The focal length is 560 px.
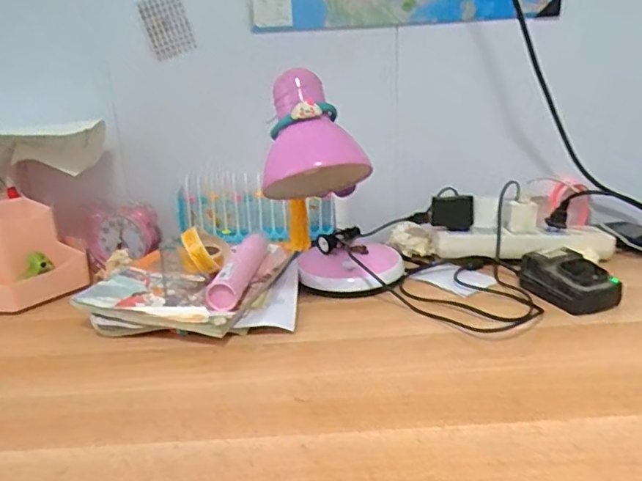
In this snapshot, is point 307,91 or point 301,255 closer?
point 307,91

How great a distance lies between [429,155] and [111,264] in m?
0.483

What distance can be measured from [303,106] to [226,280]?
0.676ft

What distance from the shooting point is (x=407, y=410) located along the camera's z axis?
46.4cm

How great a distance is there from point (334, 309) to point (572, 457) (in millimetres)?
314

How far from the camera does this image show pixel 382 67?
2.600ft

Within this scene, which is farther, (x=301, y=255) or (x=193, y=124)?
(x=193, y=124)

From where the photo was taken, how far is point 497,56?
2.576ft

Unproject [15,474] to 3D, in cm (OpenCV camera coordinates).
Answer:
(-22.9, 17.5, 41.8)

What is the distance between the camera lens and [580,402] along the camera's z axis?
463 millimetres

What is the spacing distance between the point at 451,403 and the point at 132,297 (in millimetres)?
366

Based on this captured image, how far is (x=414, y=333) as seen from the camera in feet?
1.942

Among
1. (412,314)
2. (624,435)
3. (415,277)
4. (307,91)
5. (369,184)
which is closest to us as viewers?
(624,435)

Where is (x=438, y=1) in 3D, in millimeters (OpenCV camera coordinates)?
(160, -325, 759)

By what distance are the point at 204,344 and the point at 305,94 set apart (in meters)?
0.284

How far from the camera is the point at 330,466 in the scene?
1.341 feet

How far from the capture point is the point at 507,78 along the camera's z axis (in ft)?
2.606

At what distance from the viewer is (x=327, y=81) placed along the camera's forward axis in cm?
79.6

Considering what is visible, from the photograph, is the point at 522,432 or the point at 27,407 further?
the point at 27,407

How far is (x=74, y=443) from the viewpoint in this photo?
45.7 cm

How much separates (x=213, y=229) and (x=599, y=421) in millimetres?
546

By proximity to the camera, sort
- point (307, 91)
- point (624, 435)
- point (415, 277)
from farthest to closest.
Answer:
point (415, 277), point (307, 91), point (624, 435)

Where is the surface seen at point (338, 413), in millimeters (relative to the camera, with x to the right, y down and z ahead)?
(14, 145, 468)
